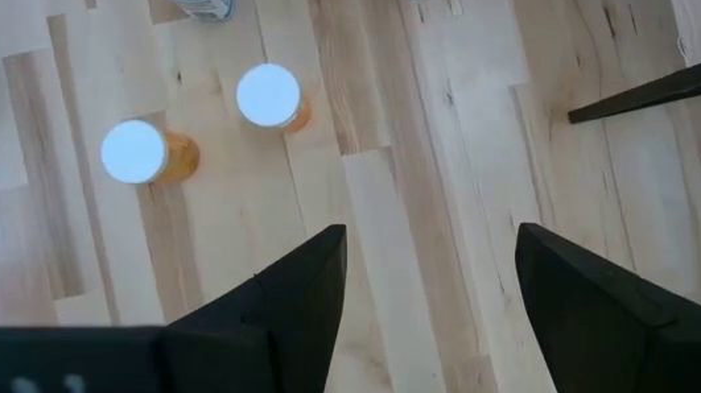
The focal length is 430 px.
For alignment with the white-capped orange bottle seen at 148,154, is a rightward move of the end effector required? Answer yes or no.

No.

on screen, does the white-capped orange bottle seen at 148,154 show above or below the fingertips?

In the photo, the white-capped orange bottle seen at 148,154 is above the fingertips.

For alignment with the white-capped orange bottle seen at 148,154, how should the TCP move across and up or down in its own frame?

It's 183 mm to the left and 38 mm down in the gripper's frame.

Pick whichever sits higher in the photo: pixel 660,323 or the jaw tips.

In the photo, the jaw tips appear higher than pixel 660,323.

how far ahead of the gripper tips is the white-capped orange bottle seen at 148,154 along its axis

187 mm ahead.

